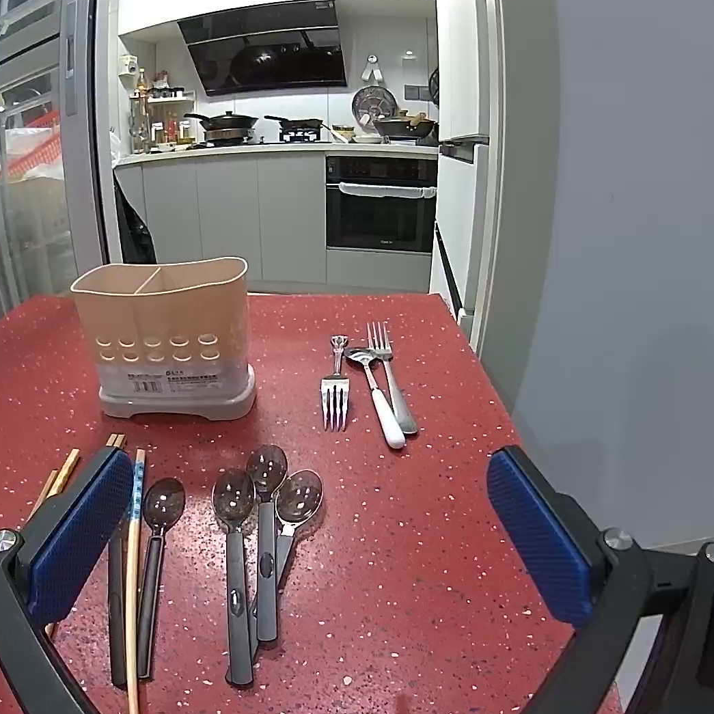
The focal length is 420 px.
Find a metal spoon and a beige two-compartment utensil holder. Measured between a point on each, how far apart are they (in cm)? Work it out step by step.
Metal spoon: at (234, 495), depth ≈ 27.7 cm
Beige two-compartment utensil holder: at (165, 331), depth ≈ 33.0 cm
Difference across the image ≈ 13.2 cm
Depth difference = 33.0 − 27.7 = 5.3 cm
Distance = √(difference across the image² + depth difference²) = √(13.2² + 5.3²) = 14.2 cm
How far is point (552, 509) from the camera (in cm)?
7.4
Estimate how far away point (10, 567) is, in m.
0.054
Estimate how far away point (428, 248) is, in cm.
189.3
